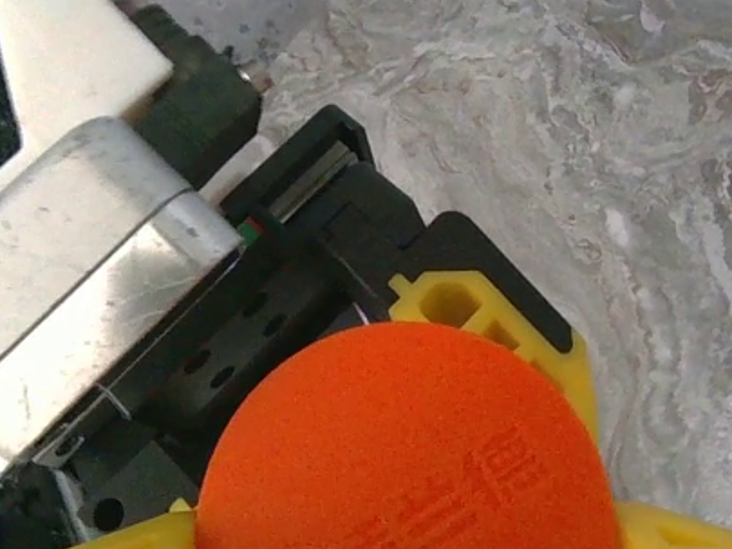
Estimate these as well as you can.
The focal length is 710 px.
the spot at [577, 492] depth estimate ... 80 millimetres
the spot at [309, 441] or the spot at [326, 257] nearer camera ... the spot at [309, 441]
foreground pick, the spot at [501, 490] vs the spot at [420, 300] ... the spot at [501, 490]
